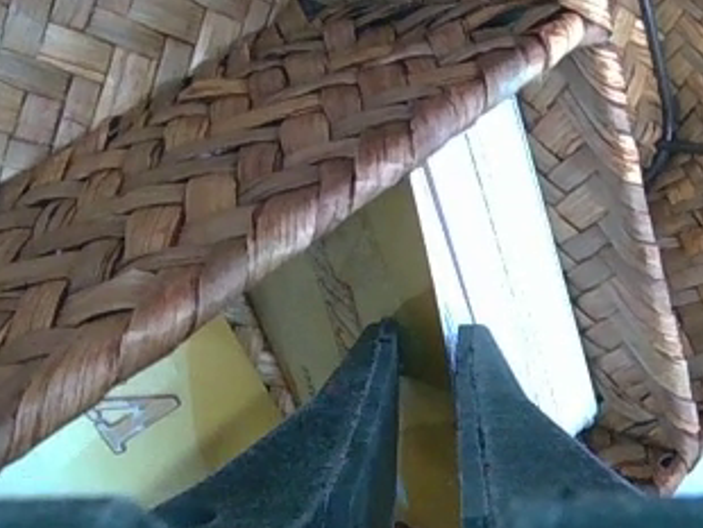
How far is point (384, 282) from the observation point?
152 millimetres

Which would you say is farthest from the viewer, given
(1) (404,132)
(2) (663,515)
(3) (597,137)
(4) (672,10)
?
(4) (672,10)

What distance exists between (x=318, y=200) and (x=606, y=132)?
0.183 feet

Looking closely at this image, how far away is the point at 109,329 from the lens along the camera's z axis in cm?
9.7

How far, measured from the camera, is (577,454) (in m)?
0.088

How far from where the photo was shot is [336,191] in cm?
10.6

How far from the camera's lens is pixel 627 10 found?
247 mm

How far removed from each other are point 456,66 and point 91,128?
0.072 metres

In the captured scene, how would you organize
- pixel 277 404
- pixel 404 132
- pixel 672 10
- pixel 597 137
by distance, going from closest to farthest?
pixel 404 132, pixel 597 137, pixel 277 404, pixel 672 10

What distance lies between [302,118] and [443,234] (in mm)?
30

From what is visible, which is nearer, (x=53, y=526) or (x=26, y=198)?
(x=53, y=526)

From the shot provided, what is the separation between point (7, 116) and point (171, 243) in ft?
0.201

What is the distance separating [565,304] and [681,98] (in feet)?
0.402

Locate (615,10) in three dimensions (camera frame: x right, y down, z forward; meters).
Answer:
(0.076, -0.073, 0.245)

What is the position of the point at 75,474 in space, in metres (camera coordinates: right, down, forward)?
(-0.051, 0.039, 0.176)

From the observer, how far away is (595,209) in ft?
0.494

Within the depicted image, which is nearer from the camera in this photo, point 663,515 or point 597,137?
point 663,515

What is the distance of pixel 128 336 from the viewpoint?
0.311 feet

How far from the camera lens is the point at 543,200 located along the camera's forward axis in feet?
0.525

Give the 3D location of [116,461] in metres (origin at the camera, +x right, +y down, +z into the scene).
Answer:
(-0.045, 0.038, 0.181)

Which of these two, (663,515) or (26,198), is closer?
(663,515)

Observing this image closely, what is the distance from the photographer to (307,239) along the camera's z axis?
10.4cm

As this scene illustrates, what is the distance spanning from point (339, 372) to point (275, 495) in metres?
0.040
